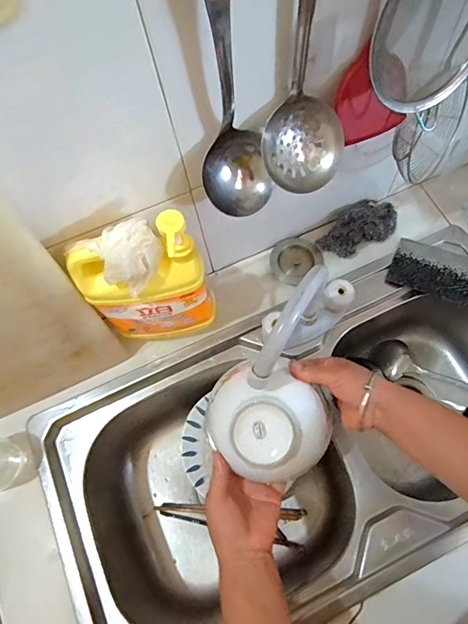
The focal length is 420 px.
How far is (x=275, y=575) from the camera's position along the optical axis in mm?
416

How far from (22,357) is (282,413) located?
0.336m

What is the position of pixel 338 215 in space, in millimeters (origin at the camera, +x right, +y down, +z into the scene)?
(173, -158, 676)

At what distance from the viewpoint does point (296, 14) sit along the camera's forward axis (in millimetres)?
359

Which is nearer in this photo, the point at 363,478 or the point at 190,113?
the point at 190,113

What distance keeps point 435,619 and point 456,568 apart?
0.064m

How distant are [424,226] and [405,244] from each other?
55mm

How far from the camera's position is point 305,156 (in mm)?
477

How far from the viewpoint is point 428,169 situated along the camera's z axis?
594 mm

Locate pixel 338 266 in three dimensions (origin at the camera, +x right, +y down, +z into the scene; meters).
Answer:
(0.173, -0.074, 0.675)

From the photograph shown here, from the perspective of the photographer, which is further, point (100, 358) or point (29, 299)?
point (100, 358)

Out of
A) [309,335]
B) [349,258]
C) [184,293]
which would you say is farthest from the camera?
[349,258]

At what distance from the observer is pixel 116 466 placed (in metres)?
0.707

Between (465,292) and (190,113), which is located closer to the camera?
(190,113)

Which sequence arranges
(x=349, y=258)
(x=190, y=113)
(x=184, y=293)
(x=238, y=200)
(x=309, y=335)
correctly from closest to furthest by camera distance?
(x=190, y=113) < (x=238, y=200) < (x=184, y=293) < (x=309, y=335) < (x=349, y=258)

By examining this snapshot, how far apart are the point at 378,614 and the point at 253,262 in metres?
0.519

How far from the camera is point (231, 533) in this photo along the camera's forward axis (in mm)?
431

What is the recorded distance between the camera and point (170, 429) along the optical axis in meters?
0.778

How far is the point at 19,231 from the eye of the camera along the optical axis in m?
0.409

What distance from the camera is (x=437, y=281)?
2.081 ft

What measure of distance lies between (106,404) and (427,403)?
1.501 feet

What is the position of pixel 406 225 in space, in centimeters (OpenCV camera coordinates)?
(29.4, -14.5, 69.4)

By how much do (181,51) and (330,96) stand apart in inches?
6.67
